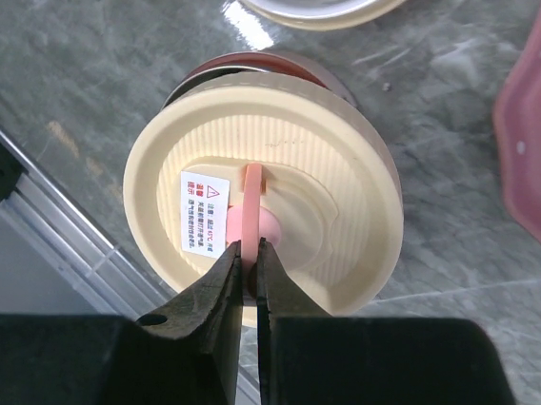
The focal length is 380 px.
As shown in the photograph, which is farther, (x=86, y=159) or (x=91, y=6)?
(x=86, y=159)

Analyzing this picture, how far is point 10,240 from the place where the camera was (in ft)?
1.281

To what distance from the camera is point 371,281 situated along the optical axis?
0.500 feet

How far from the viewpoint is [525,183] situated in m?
0.191

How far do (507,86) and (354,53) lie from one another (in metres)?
0.076

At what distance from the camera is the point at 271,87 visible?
0.410 feet

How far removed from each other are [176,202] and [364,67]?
4.97 inches

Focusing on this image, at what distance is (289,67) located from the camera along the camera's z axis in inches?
6.65

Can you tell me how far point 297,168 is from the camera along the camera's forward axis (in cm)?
14.1

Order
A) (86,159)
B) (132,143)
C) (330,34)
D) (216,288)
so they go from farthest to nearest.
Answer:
(86,159) → (132,143) → (330,34) → (216,288)

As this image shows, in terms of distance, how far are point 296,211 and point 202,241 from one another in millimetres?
43

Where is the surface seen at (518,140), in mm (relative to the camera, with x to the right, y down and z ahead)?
(120, -30, 182)

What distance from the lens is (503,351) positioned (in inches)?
9.96

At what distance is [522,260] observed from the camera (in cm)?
22.2

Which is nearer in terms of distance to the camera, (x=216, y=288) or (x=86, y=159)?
(x=216, y=288)

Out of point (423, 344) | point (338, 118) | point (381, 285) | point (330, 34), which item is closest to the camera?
point (423, 344)

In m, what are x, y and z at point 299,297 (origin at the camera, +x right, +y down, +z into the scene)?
(0.007, 0.023, 0.090)

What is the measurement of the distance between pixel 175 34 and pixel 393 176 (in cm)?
17.3

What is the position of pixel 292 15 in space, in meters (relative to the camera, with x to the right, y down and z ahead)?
(0.009, -0.076, 0.152)

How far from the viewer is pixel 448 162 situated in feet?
0.697

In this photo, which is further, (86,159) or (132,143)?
(86,159)

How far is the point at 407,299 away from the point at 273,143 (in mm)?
178
